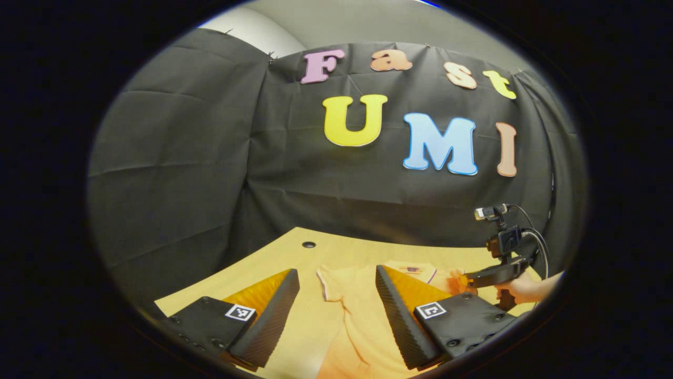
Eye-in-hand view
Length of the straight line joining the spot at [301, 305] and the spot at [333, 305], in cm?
Best guess: 8.2 cm.
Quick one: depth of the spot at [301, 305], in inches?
That's 12.9 in.
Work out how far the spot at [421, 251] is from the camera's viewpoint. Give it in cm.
62.0 cm.
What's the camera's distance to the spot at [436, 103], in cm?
It's roughly 59.3 cm from the lens.
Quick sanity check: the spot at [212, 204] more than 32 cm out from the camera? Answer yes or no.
Yes.
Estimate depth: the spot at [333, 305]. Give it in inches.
Roughly 13.3 in from the viewpoint.
